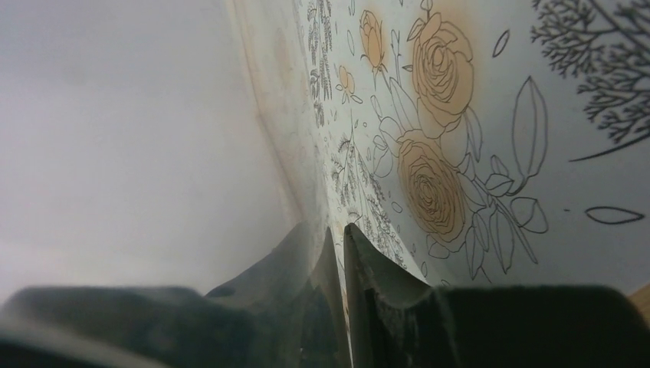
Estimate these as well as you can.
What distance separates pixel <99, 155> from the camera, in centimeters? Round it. About 49 cm
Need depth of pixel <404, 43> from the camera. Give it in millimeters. About 98 mm
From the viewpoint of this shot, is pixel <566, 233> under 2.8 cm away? No
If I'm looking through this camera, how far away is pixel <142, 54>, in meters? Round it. About 0.40 m
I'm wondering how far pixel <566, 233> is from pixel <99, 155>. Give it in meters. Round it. About 0.57 m
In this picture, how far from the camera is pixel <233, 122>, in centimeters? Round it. About 54 cm
